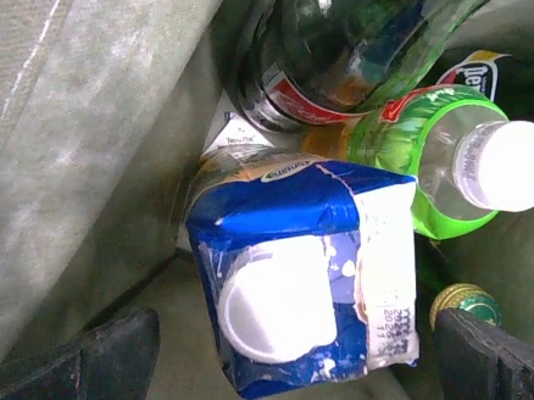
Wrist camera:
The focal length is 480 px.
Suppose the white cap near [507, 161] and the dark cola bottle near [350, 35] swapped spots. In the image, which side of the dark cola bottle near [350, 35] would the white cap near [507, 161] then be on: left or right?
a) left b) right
a
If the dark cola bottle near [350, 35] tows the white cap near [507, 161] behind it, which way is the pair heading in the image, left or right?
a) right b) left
b
